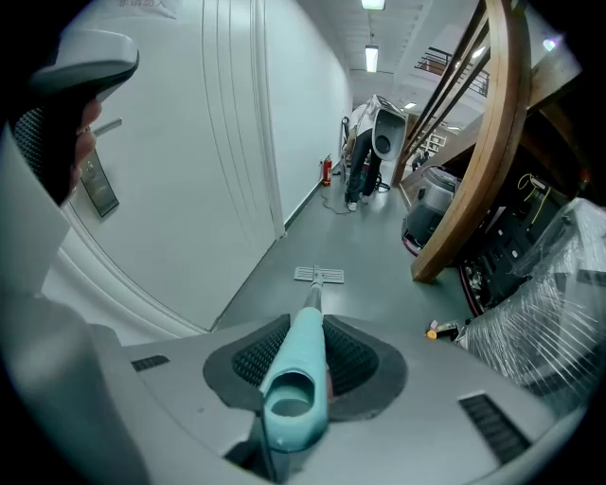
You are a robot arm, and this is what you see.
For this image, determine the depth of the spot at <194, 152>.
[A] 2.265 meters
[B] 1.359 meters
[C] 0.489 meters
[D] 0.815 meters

C

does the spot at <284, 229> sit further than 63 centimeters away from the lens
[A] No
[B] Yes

B

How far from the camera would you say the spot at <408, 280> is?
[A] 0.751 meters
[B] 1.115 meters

B

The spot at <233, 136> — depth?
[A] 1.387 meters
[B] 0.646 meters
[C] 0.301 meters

B

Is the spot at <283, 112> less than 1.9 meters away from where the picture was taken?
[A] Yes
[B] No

A

